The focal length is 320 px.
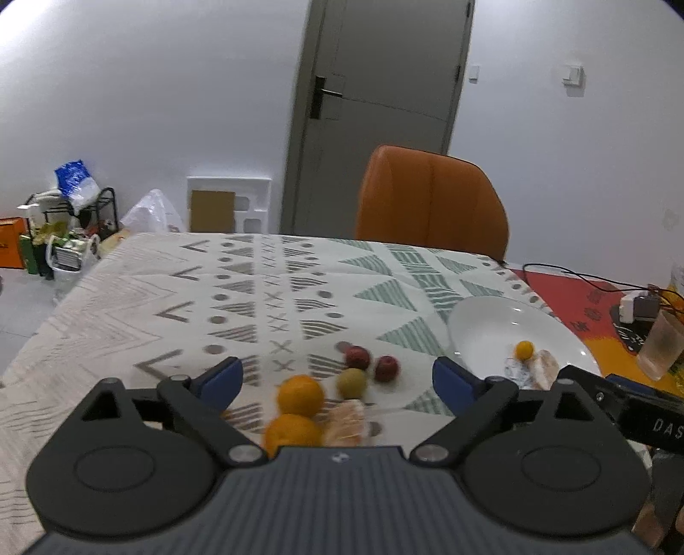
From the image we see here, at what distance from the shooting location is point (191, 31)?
3.574 ft

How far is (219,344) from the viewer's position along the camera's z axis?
281mm

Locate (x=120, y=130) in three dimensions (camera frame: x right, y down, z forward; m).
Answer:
(-1.193, -0.846, 1.275)

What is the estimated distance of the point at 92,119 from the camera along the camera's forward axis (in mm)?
1185

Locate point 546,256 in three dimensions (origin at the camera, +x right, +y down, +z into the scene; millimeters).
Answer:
(767, -107, 993)

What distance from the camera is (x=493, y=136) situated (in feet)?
4.131

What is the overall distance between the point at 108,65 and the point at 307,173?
1.352m

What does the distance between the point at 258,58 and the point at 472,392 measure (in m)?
1.701

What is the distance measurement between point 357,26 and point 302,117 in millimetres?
598

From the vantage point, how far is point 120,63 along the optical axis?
3.507 ft

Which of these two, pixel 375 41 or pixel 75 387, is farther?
pixel 375 41

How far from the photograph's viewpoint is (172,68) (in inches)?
46.39

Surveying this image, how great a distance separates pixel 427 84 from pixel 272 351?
5.679 ft

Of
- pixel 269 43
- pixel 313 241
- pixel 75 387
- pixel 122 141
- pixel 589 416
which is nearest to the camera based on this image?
pixel 589 416

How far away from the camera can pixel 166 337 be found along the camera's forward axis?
0.905ft

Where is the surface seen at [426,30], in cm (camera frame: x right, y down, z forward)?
(47.6, -139.4, 126.8)

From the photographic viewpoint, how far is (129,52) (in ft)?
3.442

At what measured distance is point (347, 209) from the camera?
5.773ft

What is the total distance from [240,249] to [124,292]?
0.614 ft

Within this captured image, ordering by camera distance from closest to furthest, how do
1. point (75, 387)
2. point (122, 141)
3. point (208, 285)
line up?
point (75, 387), point (208, 285), point (122, 141)

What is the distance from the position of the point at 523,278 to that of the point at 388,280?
32.2 centimetres

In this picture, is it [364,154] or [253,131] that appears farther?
[364,154]

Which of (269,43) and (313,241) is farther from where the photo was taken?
(269,43)
